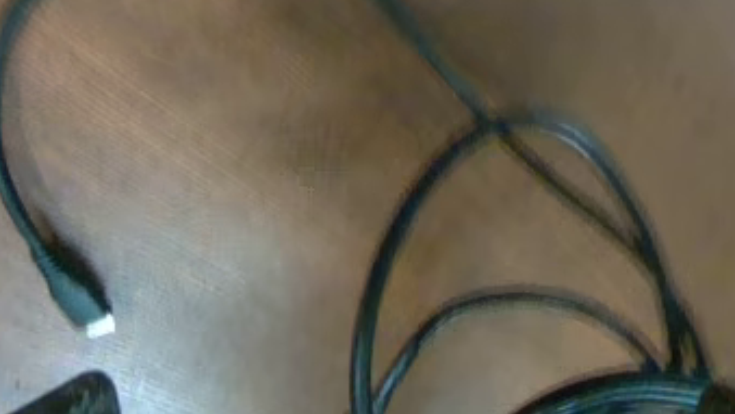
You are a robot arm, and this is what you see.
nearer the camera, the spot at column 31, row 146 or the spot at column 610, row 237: spot at column 31, row 146
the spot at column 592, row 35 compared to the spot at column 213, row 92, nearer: spot at column 213, row 92
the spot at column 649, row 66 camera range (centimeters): 40
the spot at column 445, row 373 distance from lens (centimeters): 40
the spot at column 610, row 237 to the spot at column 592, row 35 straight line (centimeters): 13
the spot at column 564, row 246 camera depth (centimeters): 41
